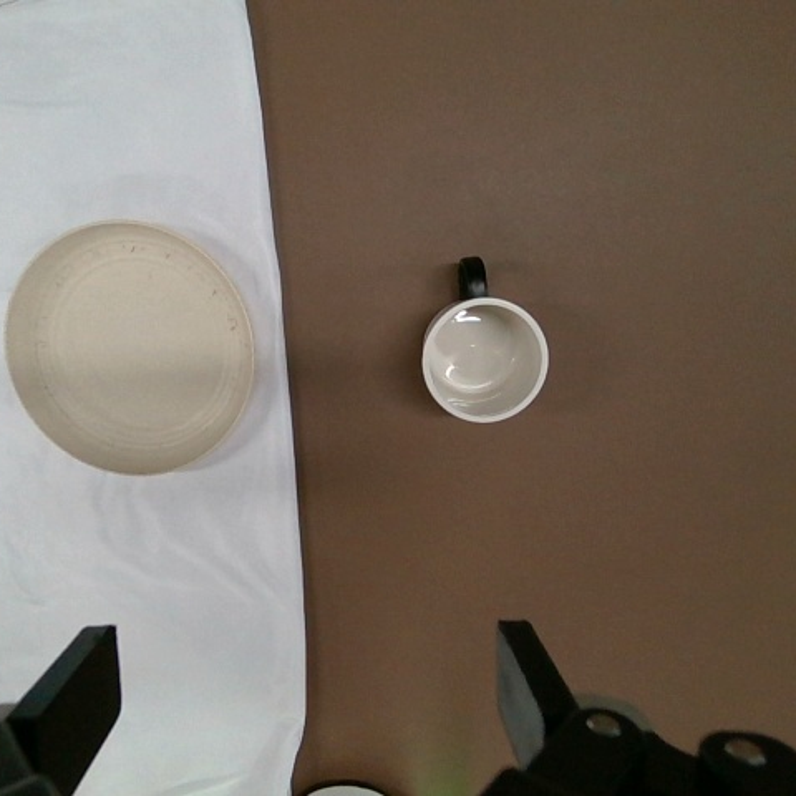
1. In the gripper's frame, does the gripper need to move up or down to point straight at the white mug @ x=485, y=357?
up
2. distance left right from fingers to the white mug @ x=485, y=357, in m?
0.133 m right
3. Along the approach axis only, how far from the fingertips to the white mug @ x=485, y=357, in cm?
41.1 cm
